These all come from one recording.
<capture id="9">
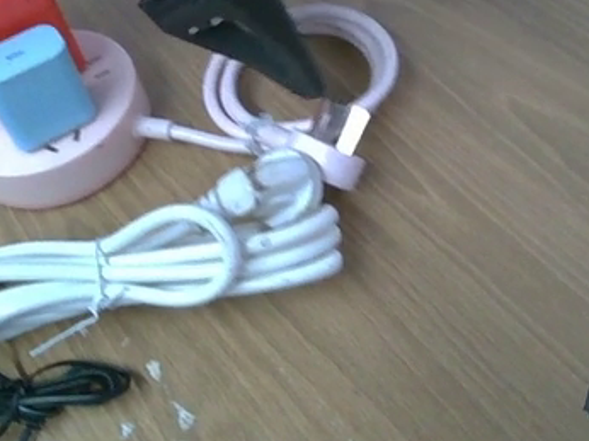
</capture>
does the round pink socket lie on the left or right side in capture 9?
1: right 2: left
2
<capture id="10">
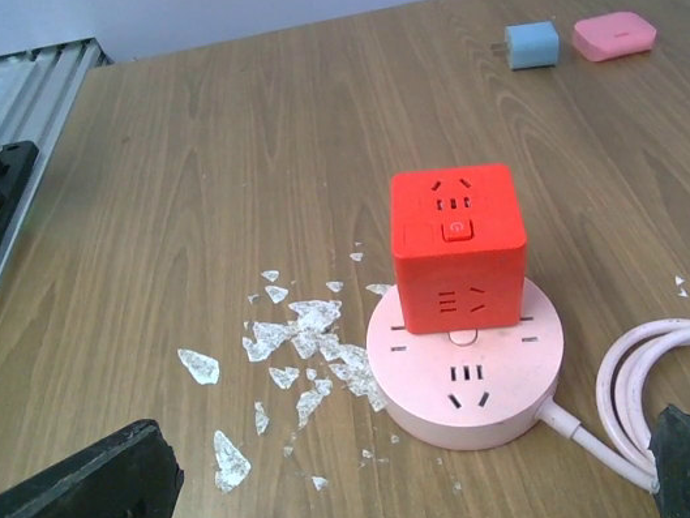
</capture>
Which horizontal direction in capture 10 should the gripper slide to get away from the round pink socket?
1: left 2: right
1
